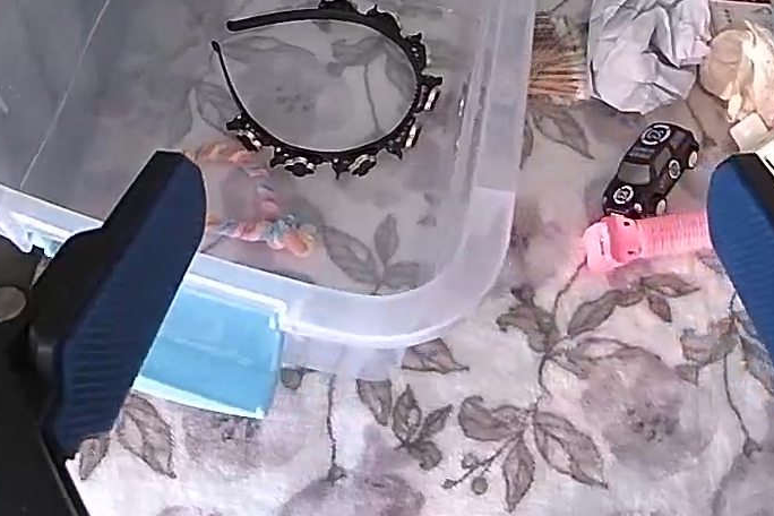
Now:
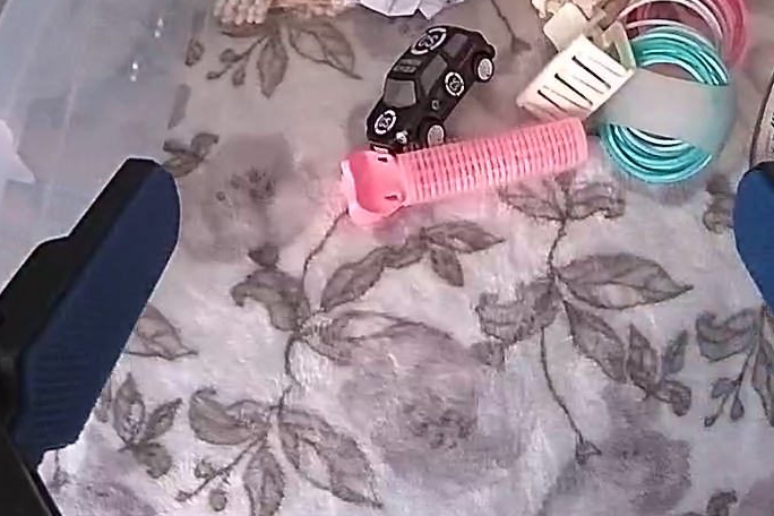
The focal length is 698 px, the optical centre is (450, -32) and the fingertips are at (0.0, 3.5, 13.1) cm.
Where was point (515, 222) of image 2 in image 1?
[707, 276]
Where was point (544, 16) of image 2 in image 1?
[733, 121]
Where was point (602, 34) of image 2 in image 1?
out of view
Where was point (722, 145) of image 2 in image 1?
out of view
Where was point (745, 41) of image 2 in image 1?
out of view
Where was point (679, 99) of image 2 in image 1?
out of view
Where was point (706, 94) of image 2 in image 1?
out of view
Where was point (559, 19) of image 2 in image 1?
[745, 125]
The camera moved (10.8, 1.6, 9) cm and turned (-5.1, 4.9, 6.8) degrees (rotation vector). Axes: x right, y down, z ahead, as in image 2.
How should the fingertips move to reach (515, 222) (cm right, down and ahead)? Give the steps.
In image 1: (707, 276)
Lens distortion: too large to triangulate
Depth ≈ 29.4 cm
Right of the camera ≈ 2.9 cm
Down from the camera ≈ 11.3 cm
From the fingertips = (right, down, depth) - fingertips = (2.9, 11.3, 29.4) - (0.0, 3.5, 13.1) = (2.9, 7.8, 16.3) cm
Between the fingers? no
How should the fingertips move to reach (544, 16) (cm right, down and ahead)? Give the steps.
In image 1: (733, 121)
Lens distortion: too large to triangulate
Depth ≈ 35.3 cm
Right of the camera = (x - centre x) * depth / focal length = (544 - 450) * 35.3 / 698 = 4.8 cm
Down from the camera = (y - centre y) * depth / focal length = (16 - (-32)) * 35.3 / 698 = 2.4 cm
From the fingertips = (right, down, depth) - fingertips = (4.8, 2.4, 35.3) - (0.0, 3.5, 13.1) = (4.8, -1.1, 22.2) cm
Between the fingers? no
